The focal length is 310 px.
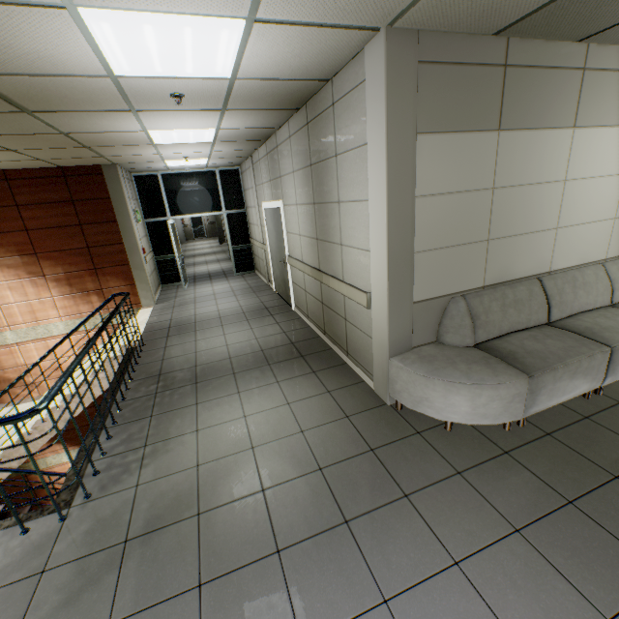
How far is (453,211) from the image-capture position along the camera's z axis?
295cm

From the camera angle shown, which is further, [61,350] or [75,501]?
[61,350]

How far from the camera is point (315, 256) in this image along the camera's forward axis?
4672 mm

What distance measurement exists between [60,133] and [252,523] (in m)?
5.21

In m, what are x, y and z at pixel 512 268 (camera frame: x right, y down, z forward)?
(2.24, -0.46, 3.43)

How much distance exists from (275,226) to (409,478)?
214 inches

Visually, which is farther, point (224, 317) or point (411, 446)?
point (224, 317)

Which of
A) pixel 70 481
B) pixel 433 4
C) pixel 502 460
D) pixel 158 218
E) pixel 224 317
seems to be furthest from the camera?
pixel 158 218

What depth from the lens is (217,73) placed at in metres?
2.73

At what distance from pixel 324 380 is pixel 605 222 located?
391 centimetres

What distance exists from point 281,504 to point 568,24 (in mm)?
4412

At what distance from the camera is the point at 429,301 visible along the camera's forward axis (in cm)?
317

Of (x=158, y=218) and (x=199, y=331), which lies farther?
(x=158, y=218)

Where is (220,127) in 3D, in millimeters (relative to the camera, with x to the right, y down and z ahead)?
(-1338, -2727, 4629)

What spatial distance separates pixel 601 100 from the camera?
3164mm

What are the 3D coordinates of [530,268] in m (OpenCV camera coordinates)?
(2.52, -0.47, 3.53)

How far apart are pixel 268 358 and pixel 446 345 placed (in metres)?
2.50

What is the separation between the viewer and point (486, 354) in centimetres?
297

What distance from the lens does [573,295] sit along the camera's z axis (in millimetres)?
3527

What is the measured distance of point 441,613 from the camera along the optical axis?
1679mm

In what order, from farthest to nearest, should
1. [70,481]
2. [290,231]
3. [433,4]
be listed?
1. [290,231]
2. [70,481]
3. [433,4]

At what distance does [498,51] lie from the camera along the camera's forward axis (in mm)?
2635

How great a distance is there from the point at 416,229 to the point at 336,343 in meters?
2.20
